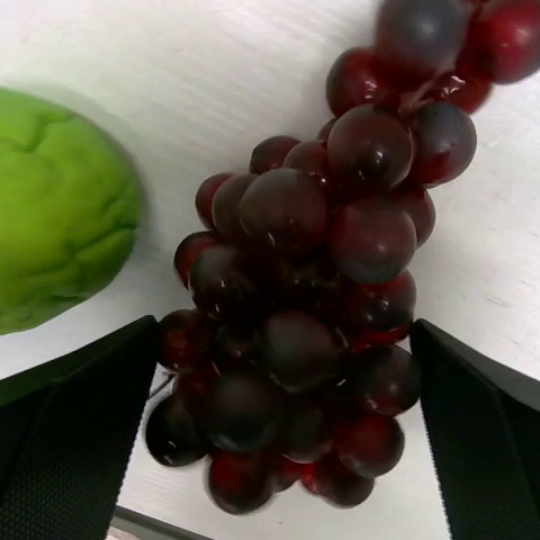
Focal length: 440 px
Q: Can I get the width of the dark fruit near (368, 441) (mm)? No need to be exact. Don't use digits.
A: Eighteen millimetres
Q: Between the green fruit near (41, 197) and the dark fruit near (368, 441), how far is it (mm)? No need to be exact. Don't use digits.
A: One hundred three millimetres
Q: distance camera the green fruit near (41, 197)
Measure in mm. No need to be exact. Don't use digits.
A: One hundred eight millimetres
